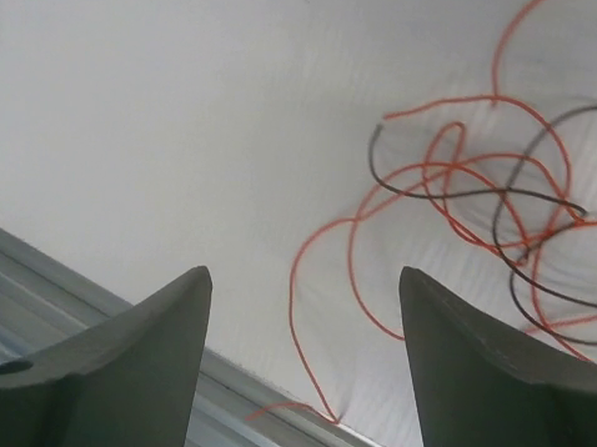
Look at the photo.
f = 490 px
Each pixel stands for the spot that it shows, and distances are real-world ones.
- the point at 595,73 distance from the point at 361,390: 20.9 cm
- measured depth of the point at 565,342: 24.5 cm
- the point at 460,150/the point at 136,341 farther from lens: the point at 460,150
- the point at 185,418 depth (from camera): 12.3 cm
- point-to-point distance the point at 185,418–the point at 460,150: 18.6 cm
